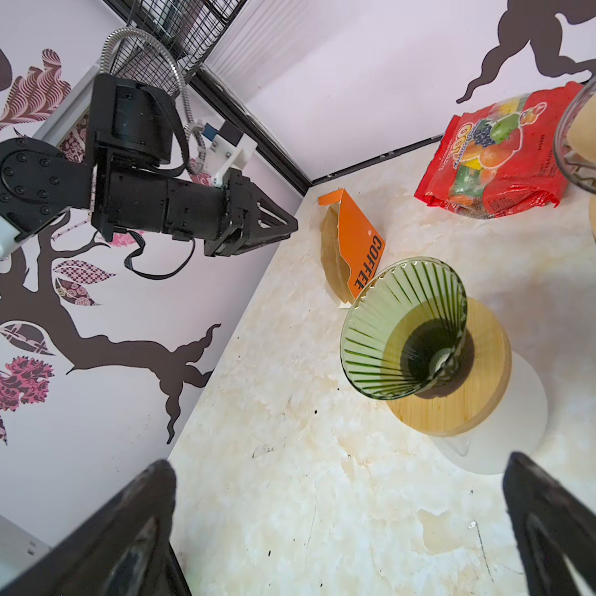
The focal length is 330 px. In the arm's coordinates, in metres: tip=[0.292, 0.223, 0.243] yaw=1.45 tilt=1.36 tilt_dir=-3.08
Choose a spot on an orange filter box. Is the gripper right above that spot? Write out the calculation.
Orange filter box: at (359, 247)
Spot straight below the gripper: (569, 581)
Error right in the picture ≈ -0.094 m
Error up in the picture ≈ 0.348 m
Picture right, in the arm's axes = (cos(yaw), sin(yaw)) = (cos(1.45), sin(1.45)) = (0.121, 0.993)
Picture up, in the arm's axes = (-sin(yaw), cos(yaw)) = (-0.993, 0.121)
Move = error right × picture right + error up × picture up = -0.094 × (0.121, 0.993) + 0.348 × (-0.993, 0.121) = (-0.357, -0.051) m
New position = tip + move = (0.292, 0.223) + (-0.357, -0.051) = (-0.065, 0.172) m
Distance to move = √((-0.357)² + (-0.051)²) = 0.361 m
Lined up (within 0.02 m)? 0.361 ≥ 0.02, so no
